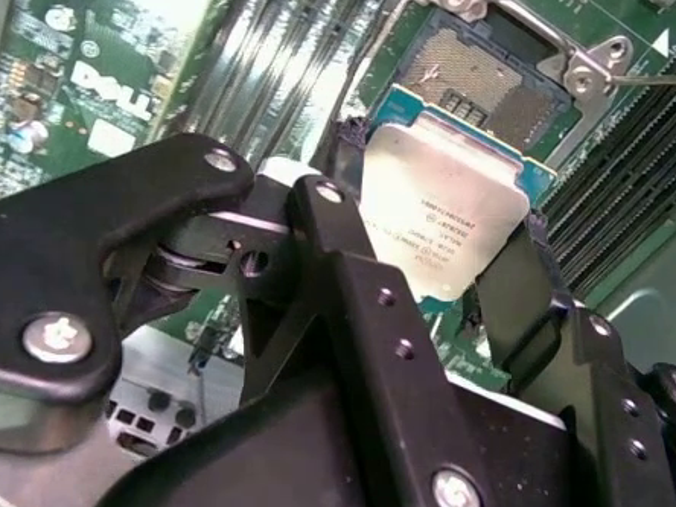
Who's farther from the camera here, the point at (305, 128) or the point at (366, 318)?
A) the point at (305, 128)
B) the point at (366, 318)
A)
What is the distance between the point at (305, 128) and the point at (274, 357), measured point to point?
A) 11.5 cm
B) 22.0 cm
A)
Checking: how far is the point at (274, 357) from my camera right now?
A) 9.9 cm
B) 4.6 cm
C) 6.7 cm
A)
